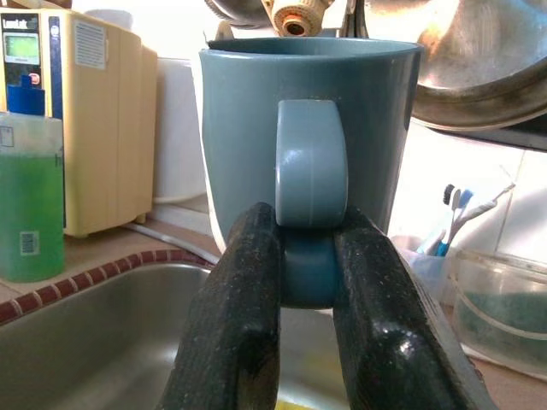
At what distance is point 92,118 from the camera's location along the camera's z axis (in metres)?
0.427

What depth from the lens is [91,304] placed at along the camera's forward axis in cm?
39.6

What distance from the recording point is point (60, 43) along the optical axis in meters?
0.388

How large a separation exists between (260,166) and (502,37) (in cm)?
32.0

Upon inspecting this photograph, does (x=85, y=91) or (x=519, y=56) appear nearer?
(x=519, y=56)

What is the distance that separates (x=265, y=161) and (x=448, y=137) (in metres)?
0.375

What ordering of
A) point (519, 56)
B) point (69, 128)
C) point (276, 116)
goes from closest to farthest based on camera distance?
point (276, 116)
point (519, 56)
point (69, 128)

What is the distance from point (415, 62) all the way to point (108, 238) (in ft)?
1.600

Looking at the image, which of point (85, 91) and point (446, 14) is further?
point (85, 91)

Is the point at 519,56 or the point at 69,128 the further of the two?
the point at 69,128

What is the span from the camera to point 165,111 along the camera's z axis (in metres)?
0.564

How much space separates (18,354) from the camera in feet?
1.070

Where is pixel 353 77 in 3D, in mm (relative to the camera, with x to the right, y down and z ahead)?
(22, -34, 95)

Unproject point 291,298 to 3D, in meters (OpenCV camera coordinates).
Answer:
(0.004, 0.024, 0.082)

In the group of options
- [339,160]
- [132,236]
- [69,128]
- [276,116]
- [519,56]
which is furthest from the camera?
[132,236]

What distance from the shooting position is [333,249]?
0.081 m

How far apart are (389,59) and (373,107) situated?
0.014m

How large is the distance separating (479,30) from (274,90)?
318 millimetres

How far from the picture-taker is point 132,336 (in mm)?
457

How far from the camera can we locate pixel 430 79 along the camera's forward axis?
0.348m

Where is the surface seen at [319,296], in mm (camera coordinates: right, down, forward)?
(11, 23, 81)

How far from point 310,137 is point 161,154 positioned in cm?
54.0

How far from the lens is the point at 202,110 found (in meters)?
0.120
